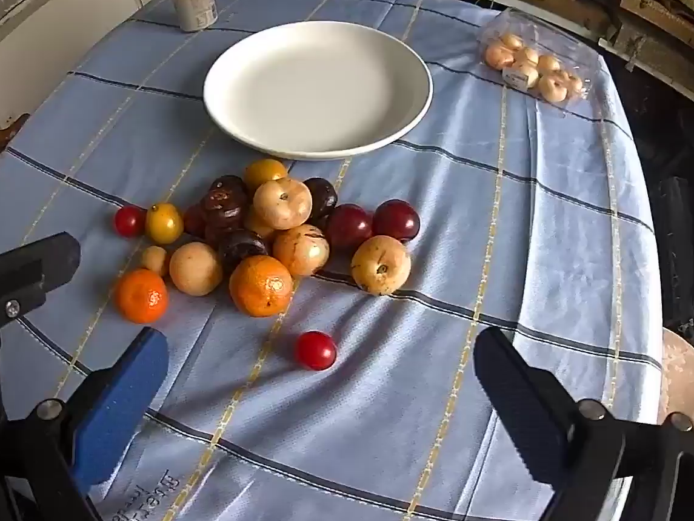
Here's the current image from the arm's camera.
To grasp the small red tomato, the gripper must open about 0.032 meters.
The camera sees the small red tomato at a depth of 0.256 meters.
